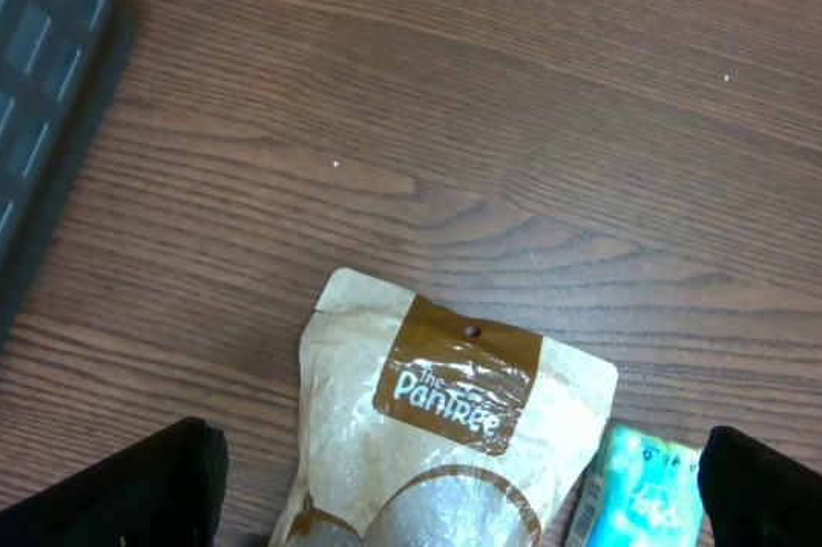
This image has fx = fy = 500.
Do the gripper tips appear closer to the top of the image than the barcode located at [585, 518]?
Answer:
yes
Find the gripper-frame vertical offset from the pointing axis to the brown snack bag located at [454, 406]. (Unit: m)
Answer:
down 0.09 meters
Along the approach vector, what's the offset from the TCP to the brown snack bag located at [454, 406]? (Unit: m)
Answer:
0.11 meters
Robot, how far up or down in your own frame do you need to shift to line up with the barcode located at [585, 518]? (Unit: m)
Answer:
down 0.14 meters
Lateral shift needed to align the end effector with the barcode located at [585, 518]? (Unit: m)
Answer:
right 0.06 meters
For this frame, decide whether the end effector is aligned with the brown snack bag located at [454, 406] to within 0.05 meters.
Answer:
no
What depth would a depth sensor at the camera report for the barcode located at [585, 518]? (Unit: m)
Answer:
0.24 meters
